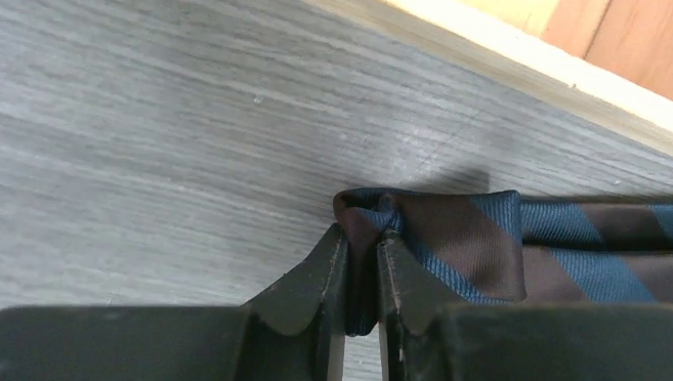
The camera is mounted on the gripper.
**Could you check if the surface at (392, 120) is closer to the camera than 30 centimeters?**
yes

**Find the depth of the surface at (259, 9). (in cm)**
~13.0 centimeters

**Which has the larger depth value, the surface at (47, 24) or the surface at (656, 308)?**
the surface at (47, 24)

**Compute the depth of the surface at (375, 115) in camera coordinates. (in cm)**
~14.4 centimeters

